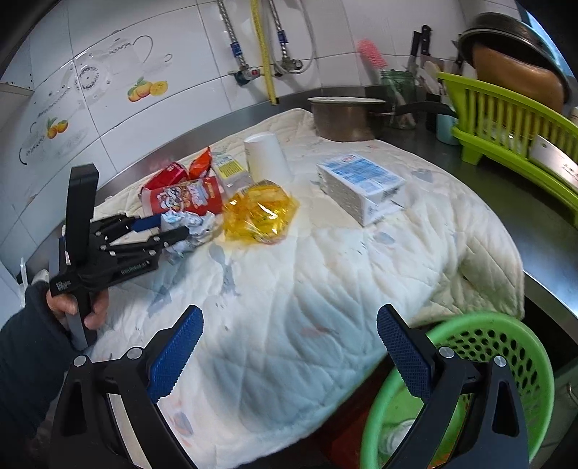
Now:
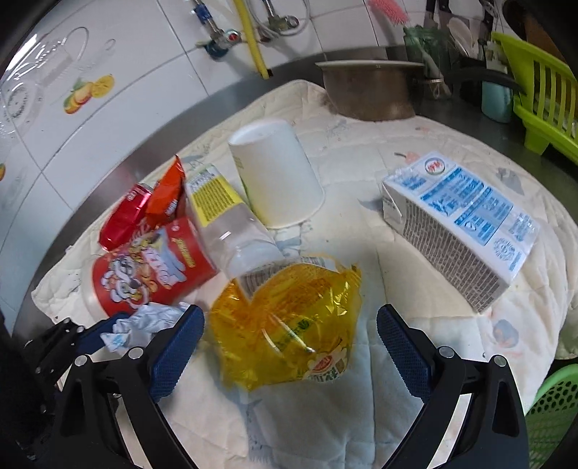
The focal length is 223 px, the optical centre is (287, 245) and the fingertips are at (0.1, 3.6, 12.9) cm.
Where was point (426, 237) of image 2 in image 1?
[335, 190]
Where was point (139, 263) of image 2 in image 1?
[184, 190]
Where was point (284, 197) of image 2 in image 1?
[268, 173]
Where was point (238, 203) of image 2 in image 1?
[244, 170]
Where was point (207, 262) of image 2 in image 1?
[221, 198]
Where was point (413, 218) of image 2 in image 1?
[330, 182]
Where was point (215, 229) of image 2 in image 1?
[230, 180]
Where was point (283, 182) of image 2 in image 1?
[268, 164]
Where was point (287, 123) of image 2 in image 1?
[274, 135]
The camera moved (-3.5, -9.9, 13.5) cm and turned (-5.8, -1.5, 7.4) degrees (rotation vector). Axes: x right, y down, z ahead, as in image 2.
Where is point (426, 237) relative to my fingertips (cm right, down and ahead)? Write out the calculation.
Match in image 1: (335, 190)
Lens distortion: too large to triangulate
Depth by eye ≈ 12.3 cm
Right of the camera ≈ 8.9 cm
Down from the camera ≈ -0.5 cm
From the fingertips = (right, down, depth) - fingertips = (8.9, -0.5, 12.3) - (0.1, 3.6, 12.9) = (8.8, -4.1, -0.6) cm
Between the fingers? no
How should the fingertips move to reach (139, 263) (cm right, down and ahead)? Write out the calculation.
Match in image 1: (184, 190)
Lens distortion: too large to triangulate
Depth by eye ≈ 14.1 cm
Right of the camera ≈ -11.2 cm
Down from the camera ≈ 1.4 cm
From the fingertips = (right, down, depth) - fingertips = (-11.2, 1.4, 14.1) - (0.1, 3.6, 12.9) = (-11.3, -2.2, 1.2) cm
Between the fingers? no
